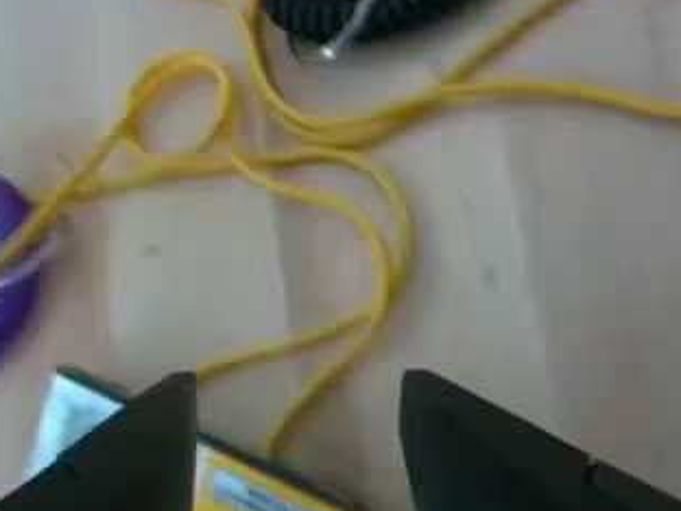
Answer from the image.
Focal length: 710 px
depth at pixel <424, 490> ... 99 millimeters
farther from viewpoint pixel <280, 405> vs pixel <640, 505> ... pixel <280, 405>
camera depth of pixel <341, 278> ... 125 millimeters
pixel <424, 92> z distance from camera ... 124 millimeters
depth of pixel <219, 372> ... 130 millimeters
